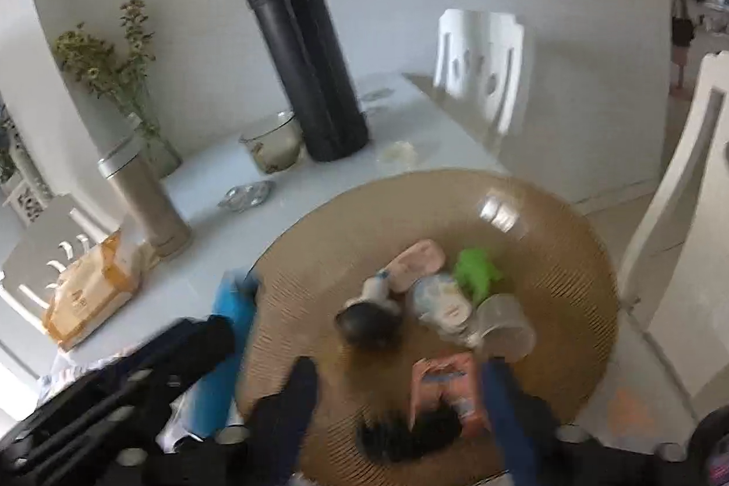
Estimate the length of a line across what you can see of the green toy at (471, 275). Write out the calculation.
Physical size ≈ 3.3 cm
Endpoints: (459, 285), (491, 262)
Size in pixels = √((491 - 459)² + (285 - 262)²) = 39 px
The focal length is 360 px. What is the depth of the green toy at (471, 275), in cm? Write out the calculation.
Distance from the camera = focal length · physical size / size in pixels = 360 · 3.3 / 39 = 30.5 cm
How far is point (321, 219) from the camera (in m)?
0.313
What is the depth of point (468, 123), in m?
0.689
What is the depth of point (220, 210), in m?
0.538
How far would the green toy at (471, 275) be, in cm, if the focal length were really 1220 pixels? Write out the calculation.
Distance from the camera = focal length · physical size / size in pixels = 1220 · 3.3 / 39 = 103.2 cm
